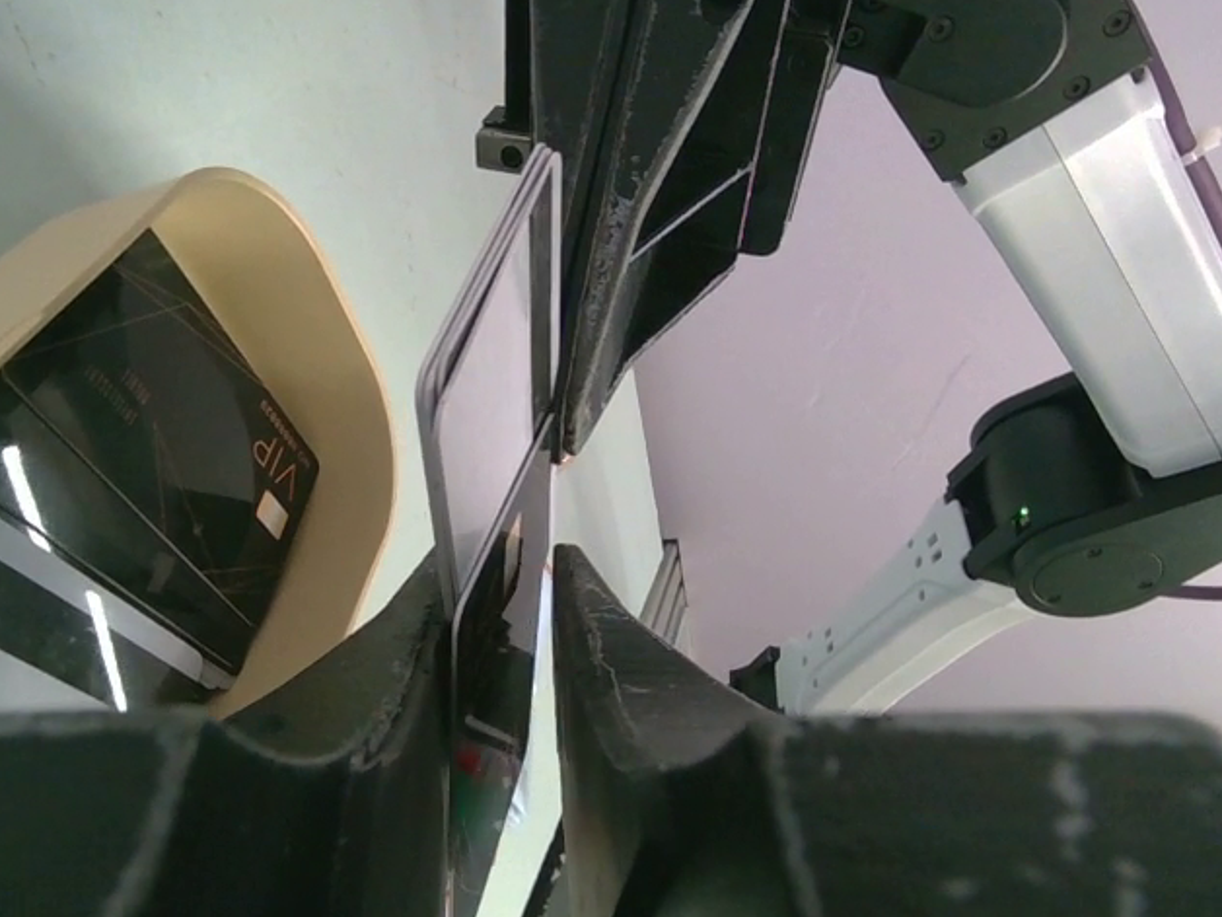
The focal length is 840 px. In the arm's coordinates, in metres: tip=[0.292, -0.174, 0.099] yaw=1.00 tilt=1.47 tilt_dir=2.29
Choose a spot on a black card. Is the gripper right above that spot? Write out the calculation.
Black card: pixel (146, 456)
Where the gripper would land: (168, 596)
Offset right in the image ≈ -0.013 m
Offset up in the image ≈ 0.027 m
Image right, in the arm's axes = (cos(yaw), sin(yaw)) = (cos(1.00), sin(1.00)) = (0.540, 0.841)
Image up, in the arm's axes = (-sin(yaw), cos(yaw)) = (-0.841, 0.540)
Move = offset right × image right + offset up × image up = -0.013 × (0.540, 0.841) + 0.027 × (-0.841, 0.540) = (-0.030, 0.004) m
Goal = tip + move = (0.292, -0.174) + (-0.030, 0.004) = (0.262, -0.170) m
Length of the move = √((-0.030)² + 0.004²) = 0.030 m
Lined up (within 0.02 m)? 0.030 ≥ 0.02, so no
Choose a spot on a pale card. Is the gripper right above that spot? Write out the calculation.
Pale card: pixel (487, 407)
Where the gripper would land: (168, 596)
Offset right in the image ≈ -0.045 m (as if seen from straight overhead; perspective puts the point's pixel right of the landing spot)
Offset up in the image ≈ 0.007 m
Image right, in the arm's axes = (cos(yaw), sin(yaw)) = (cos(1.00), sin(1.00)) = (0.540, 0.841)
Image up, in the arm's axes = (-sin(yaw), cos(yaw)) = (-0.841, 0.540)
Move = offset right × image right + offset up × image up = -0.045 × (0.540, 0.841) + 0.007 × (-0.841, 0.540) = (-0.030, -0.034) m
Goal = tip + move = (0.292, -0.174) + (-0.030, -0.034) = (0.262, -0.208) m
Length of the move = √((-0.030)² + (-0.034)²) = 0.045 m
Lined up (within 0.02 m)? 0.045 ≥ 0.02, so no
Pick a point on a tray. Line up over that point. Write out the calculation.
Tray: pixel (341, 357)
Where the gripper would land: (168, 596)
Offset right in the image ≈ 0.029 m
Offset up in the image ≈ 0.069 m
Image right, in the arm's axes = (cos(yaw), sin(yaw)) = (cos(1.00), sin(1.00)) = (0.540, 0.841)
Image up, in the arm's axes = (-sin(yaw), cos(yaw)) = (-0.841, 0.540)
Move = offset right × image right + offset up × image up = 0.029 × (0.540, 0.841) + 0.069 × (-0.841, 0.540) = (-0.042, 0.062) m
Goal = tip + move = (0.292, -0.174) + (-0.042, 0.062) = (0.250, -0.112) m
Length of the move = √((-0.042)² + 0.062²) = 0.075 m
Lined up before the move (within 0.02 m)? 0.075 ≥ 0.02, so no
